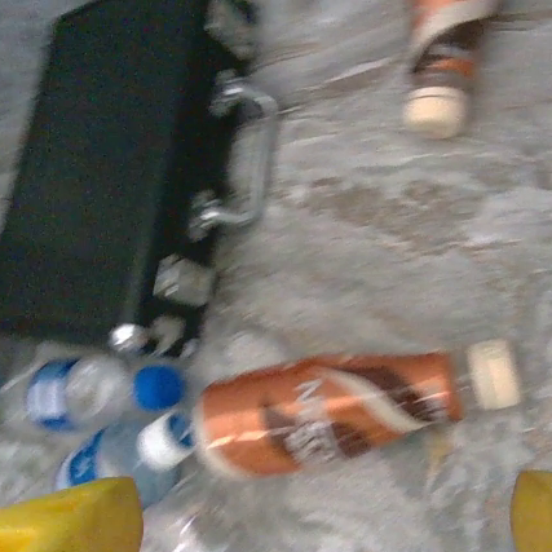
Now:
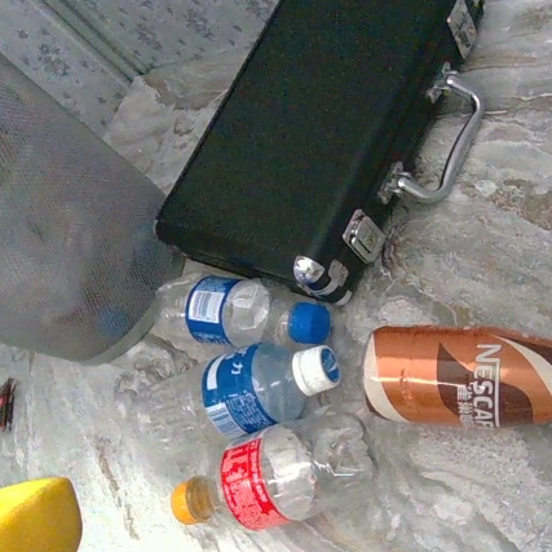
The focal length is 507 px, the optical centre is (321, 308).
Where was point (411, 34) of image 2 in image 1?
[175, 51]
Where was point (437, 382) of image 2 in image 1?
[268, 434]
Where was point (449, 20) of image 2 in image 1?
[206, 27]
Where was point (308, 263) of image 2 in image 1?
[128, 330]
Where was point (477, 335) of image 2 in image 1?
[298, 372]
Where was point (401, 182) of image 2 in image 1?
[210, 213]
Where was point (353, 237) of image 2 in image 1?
[171, 287]
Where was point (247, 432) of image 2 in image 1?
hidden
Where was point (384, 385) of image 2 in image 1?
[219, 450]
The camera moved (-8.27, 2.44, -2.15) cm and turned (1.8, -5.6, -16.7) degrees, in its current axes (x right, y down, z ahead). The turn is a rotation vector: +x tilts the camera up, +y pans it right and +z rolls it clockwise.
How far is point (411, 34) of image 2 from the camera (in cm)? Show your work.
Same point in image 1: (175, 51)
Lens distortion: small
Without the rotation = (175, 51) rotated by (-1.8, 5.6, 16.7) degrees = (303, 51)
Disparity in x = 303 - 411 = -108 px
Pixels from centre = 303 - 321 = -18 px
Depth = (focal length * move right - pixels from centre * move ahead) / disparity = (507 * (-8.27) - (-18) * (-2.15)) / (-108) = (-4192.89 - 38.7) / (-108) = -4231.59 / (-108) = 39.2 cm
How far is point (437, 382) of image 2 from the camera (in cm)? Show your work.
Same point in image 1: (268, 434)
Lens distortion: small
Without the rotation = (268, 434) rotated by (-1.8, 5.6, 16.7) degrees = (281, 436)
Disparity in x = 281 - 437 = -156 px
Pixels from centre = 281 - 321 = -40 px
Depth = (focal length * move right - pixels from centre * move ahead) / disparity = (507 * (-8.27) - (-40) * (-2.15)) / (-156) = (-4192.89 - 86) / (-156) = -4278.89 / (-156) = 27.4 cm
